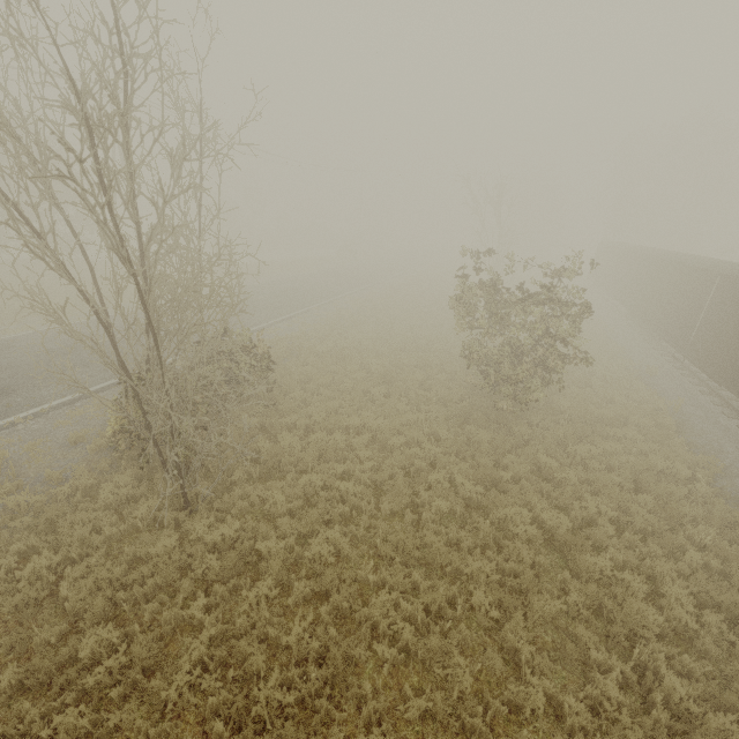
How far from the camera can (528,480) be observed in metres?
10.3

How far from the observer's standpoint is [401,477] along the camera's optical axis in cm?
899

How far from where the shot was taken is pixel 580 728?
5.03m

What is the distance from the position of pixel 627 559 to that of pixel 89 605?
1026 centimetres

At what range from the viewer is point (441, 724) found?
206 inches

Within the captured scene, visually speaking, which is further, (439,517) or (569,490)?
(569,490)

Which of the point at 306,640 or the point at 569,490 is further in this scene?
the point at 569,490

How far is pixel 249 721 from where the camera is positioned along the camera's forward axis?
4.82 metres

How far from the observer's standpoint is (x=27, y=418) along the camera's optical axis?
10.6m

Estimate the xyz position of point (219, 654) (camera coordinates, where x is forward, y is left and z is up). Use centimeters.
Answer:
(564, 228, -435)

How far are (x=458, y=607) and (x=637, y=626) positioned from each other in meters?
3.33

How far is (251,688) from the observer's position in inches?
214

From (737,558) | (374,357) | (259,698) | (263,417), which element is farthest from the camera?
(374,357)

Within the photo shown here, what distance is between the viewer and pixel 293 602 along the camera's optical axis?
6559 millimetres

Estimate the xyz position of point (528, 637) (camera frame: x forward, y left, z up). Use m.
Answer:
(6.11, -2.63, -4.44)

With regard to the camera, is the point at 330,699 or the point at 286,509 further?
the point at 286,509

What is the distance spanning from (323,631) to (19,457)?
8.90 m

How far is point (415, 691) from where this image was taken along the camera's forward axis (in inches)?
220

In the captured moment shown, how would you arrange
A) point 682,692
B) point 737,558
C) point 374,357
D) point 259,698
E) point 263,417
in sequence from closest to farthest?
1. point 259,698
2. point 682,692
3. point 737,558
4. point 263,417
5. point 374,357

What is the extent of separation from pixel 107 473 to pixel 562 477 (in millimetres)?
11826
